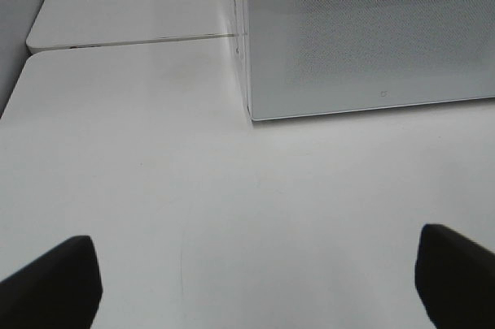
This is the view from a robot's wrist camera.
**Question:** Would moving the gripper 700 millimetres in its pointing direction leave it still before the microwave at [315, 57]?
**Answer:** no

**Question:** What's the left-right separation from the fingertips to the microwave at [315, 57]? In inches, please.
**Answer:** right 2.8 inches

